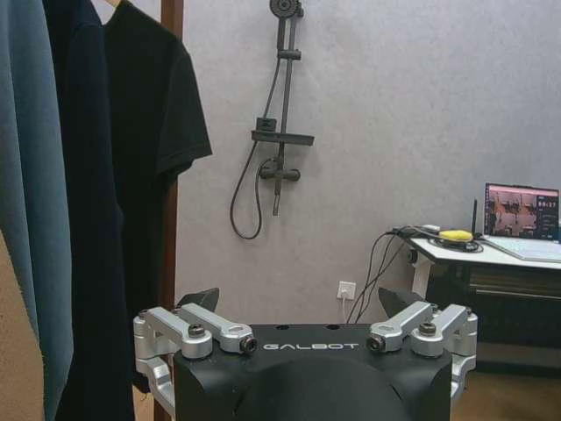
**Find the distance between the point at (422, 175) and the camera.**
about 56.6 in

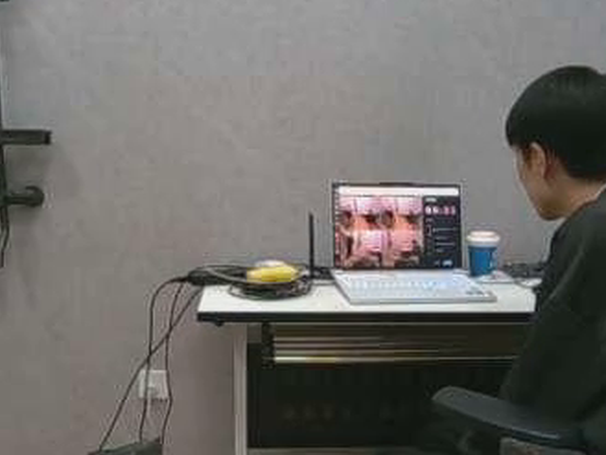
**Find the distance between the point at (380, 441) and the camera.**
about 65.3 in

